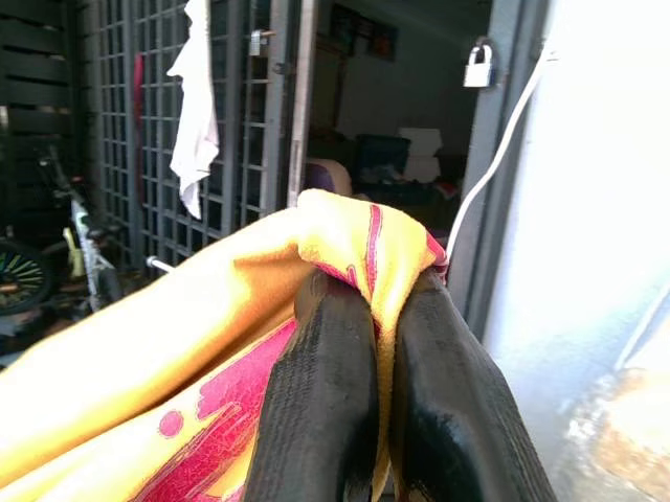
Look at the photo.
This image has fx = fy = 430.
- How far does the spot at pixel (143, 483) lie from the point of view of this shot in centimetres? Tell me briefly.
- Estimated at 8.6 cm.
- Please report the distance between the lens and the spot at pixel (247, 368). Use centimetres. Tell me briefly.
- Depth: 9.1 cm.
- Next: the spot at pixel (246, 334) or the spot at pixel (572, 179), which is closer to the camera? Tell me briefly.
- The spot at pixel (246, 334) sits closer.
- Could you figure out which of the spot at pixel (275, 83) and the spot at pixel (130, 307) is farther away? Tell me briefly.
- It's the spot at pixel (275, 83).
